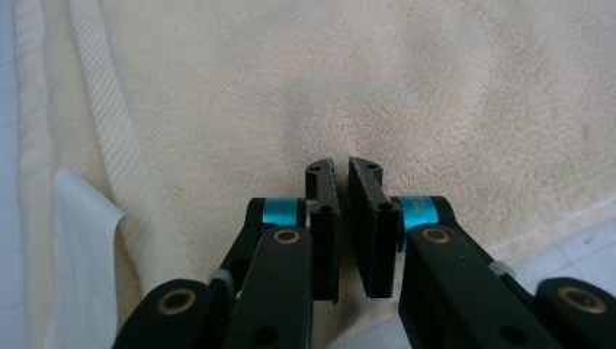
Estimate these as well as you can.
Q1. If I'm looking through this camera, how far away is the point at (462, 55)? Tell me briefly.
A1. About 15.4 cm.

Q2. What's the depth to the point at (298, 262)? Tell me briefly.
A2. 6.2 cm.

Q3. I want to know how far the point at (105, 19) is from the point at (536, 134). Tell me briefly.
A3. Looks like 23.6 cm.

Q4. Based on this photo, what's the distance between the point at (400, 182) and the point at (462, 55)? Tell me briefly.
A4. 7.3 cm or so.

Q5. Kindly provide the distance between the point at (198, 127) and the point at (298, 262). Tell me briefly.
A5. 11.3 cm or so.

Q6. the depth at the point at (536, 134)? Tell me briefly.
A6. Approximately 13.7 cm.

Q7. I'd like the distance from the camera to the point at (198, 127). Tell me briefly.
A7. Around 15.4 cm.

